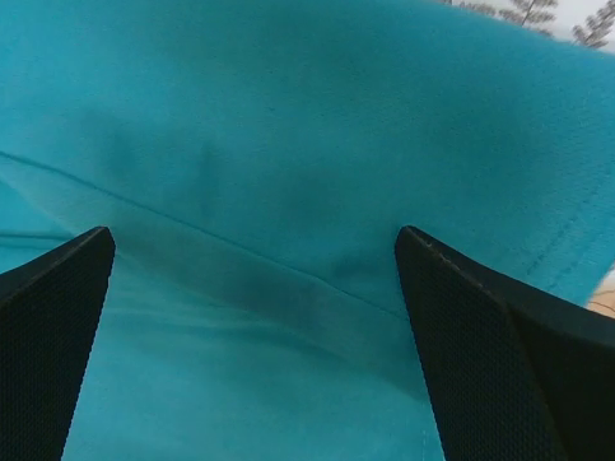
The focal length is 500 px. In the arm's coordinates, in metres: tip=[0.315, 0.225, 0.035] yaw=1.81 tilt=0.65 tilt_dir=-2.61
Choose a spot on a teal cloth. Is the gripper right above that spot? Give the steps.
Teal cloth: at (69, 69)
Spot straight below the gripper: (261, 224)
Gap right in the image: about -0.062 m
Gap up in the image: about 0.048 m
Image right, in the arm's axes = (cos(yaw), sin(yaw)) = (cos(1.81), sin(1.81)) = (-0.237, 0.972)
Image up, in the arm's axes = (-sin(yaw), cos(yaw)) = (-0.972, -0.237)
Move = gap right * image right + gap up * image up = -0.062 * (-0.237, 0.972) + 0.048 * (-0.972, -0.237) = (-0.032, -0.072) m
Goal = tip + move = (0.315, 0.225) + (-0.032, -0.072) = (0.283, 0.153) m
Length of the move = sqrt((-0.032)^2 + (-0.072)^2) = 0.079 m
Lined up (within 0.02 m)? 0.079 >= 0.02, so no
